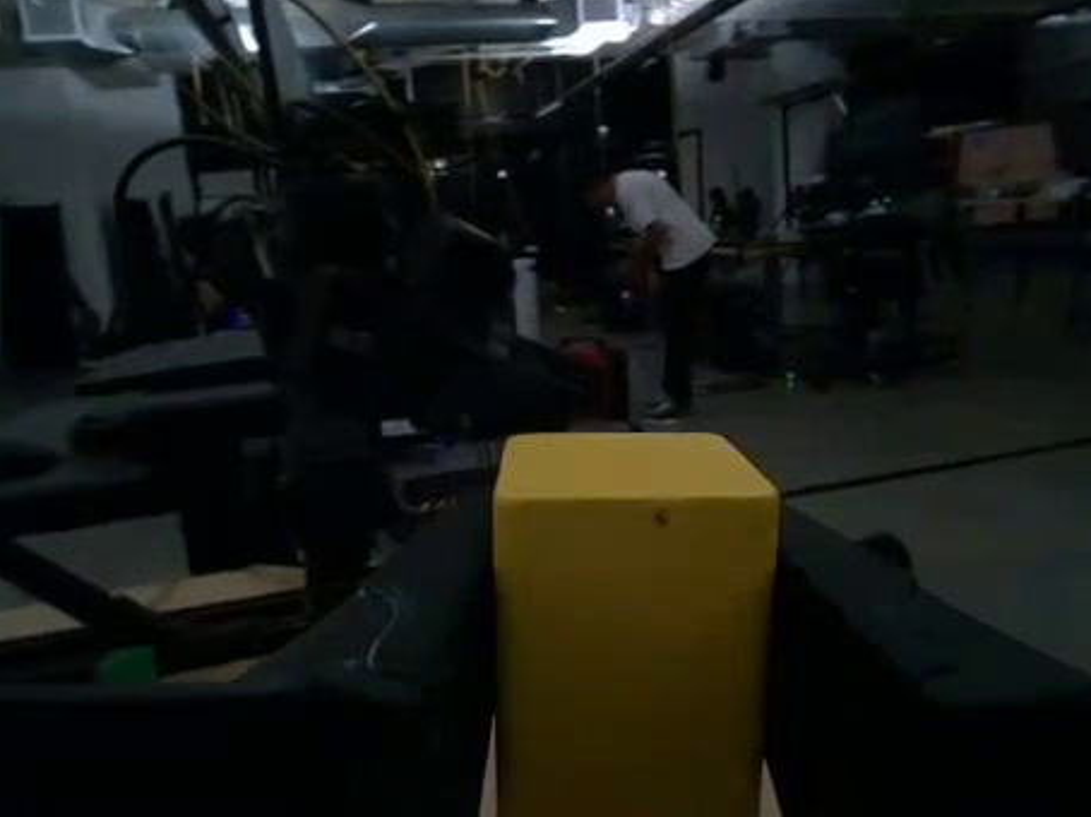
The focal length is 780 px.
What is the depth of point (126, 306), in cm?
518.4
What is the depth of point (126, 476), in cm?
91.6
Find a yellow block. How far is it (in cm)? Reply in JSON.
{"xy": [633, 601], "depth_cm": 8.1}
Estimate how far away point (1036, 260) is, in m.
4.711
